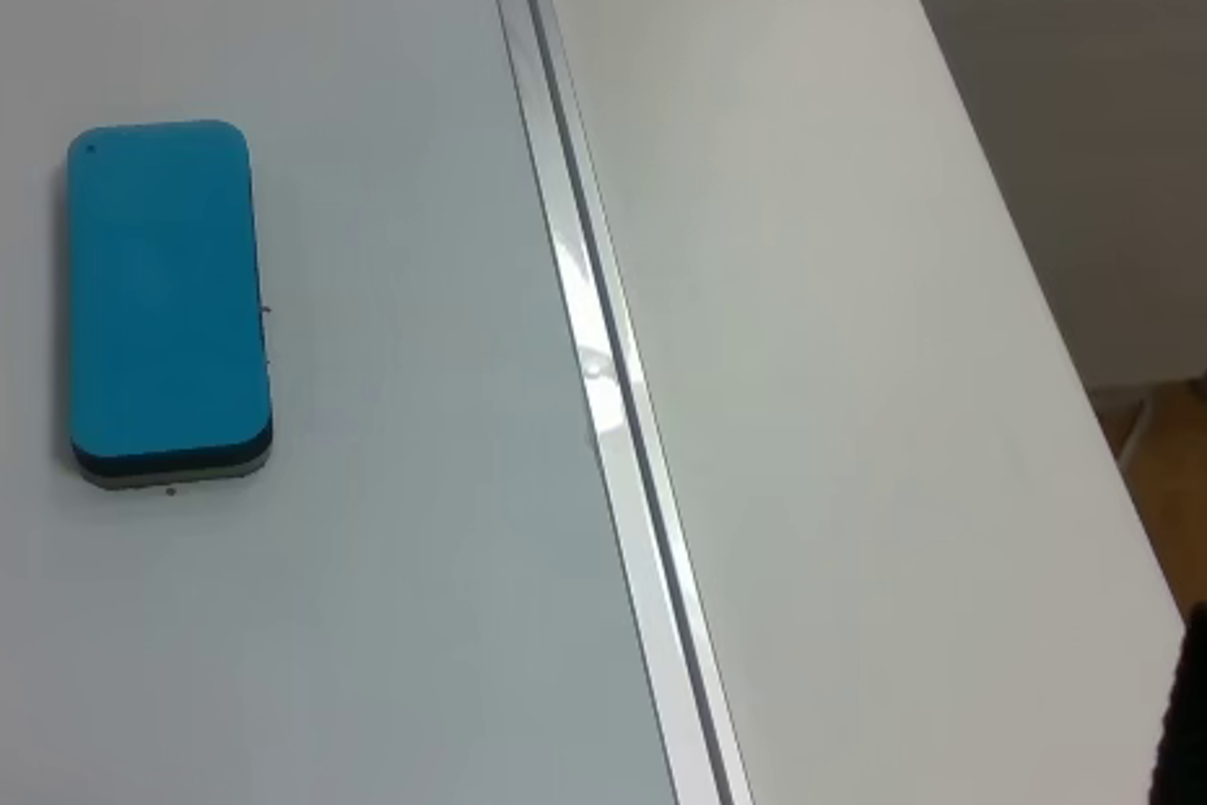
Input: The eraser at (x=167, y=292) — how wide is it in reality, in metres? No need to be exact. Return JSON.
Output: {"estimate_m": 0.05}
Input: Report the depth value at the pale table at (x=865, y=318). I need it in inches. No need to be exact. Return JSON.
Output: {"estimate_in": 18}
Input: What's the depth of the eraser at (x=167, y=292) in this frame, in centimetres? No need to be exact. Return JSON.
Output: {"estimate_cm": 43}
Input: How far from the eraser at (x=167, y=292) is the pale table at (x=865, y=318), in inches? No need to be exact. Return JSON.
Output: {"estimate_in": 8}
